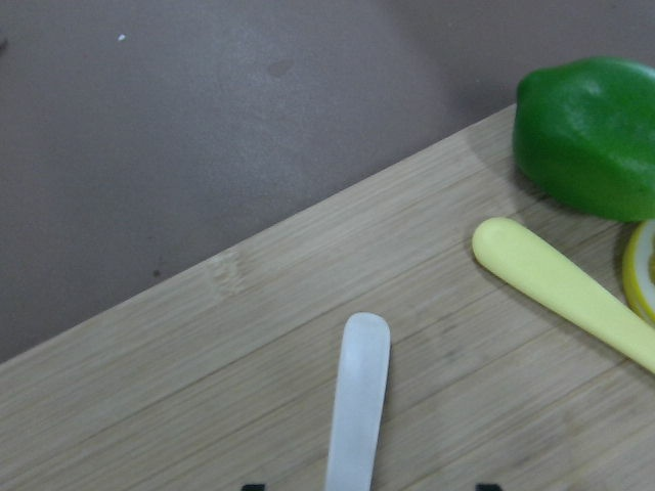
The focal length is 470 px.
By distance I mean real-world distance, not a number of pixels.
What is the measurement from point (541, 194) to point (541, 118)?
0.137 ft

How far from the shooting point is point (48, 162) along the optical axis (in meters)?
0.22

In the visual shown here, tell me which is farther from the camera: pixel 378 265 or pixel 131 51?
pixel 131 51

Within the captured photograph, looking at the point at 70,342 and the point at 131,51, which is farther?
the point at 131,51

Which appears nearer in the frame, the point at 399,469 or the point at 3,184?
the point at 399,469

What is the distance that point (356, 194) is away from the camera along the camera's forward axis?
19.4cm

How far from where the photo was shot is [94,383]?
0.580ft

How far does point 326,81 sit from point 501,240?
11.2 centimetres

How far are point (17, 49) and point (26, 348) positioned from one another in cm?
14.8

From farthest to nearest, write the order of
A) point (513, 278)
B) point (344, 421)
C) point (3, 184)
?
point (3, 184), point (513, 278), point (344, 421)

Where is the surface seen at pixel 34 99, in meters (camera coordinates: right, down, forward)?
(-0.142, -0.070, 0.227)

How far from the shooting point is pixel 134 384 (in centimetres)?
17.6

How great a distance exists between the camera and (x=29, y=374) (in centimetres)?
17.8

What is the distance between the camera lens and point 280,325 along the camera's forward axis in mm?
181

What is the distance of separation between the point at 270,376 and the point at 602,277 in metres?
0.13

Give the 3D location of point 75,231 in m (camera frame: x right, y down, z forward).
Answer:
(-0.112, -0.005, 0.209)

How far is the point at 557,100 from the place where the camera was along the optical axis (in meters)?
0.16

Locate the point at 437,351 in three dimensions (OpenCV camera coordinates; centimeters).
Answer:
(4.1, 4.0, 17.7)

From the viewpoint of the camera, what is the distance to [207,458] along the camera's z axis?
0.555ft

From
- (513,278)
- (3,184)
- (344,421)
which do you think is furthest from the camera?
(3,184)

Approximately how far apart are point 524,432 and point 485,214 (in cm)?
8.2

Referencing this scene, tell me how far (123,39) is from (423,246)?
0.18 metres

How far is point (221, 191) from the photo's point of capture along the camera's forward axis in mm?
213
